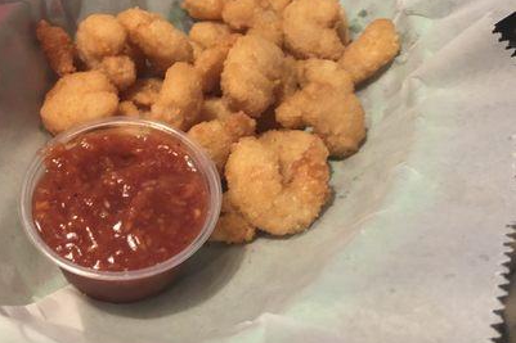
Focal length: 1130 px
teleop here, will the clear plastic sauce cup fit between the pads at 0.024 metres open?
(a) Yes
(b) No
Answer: b
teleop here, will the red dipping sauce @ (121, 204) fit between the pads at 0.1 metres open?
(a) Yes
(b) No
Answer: a
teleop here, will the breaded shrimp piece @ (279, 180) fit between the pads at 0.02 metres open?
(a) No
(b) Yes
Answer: a
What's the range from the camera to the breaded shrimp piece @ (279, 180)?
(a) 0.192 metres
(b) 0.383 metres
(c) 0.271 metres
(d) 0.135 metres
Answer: b
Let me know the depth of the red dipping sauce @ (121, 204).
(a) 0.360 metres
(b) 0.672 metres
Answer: a
